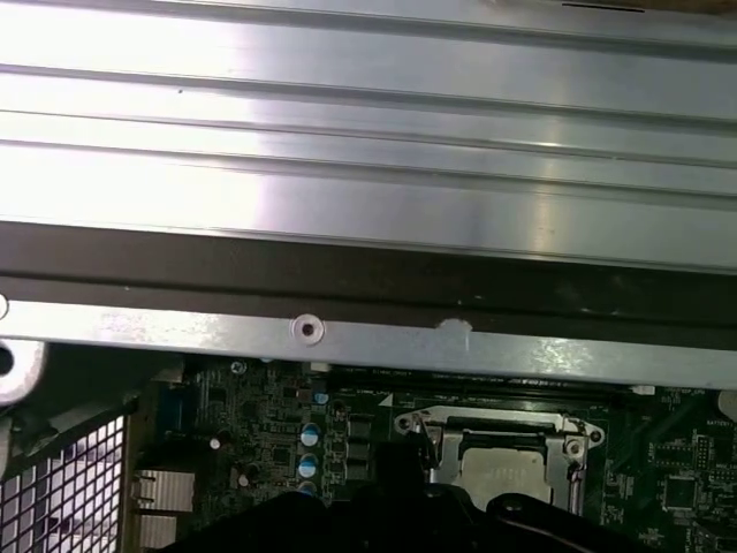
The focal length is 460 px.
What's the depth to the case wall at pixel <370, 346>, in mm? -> approx. 72 mm
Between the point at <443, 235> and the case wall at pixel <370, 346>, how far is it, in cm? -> approx. 18.4 cm
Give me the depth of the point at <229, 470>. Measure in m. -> approx. 0.222 m
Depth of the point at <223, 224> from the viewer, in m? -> approx. 0.238 m
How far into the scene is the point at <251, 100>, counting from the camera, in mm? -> approx. 236 mm
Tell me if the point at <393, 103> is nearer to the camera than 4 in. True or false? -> false
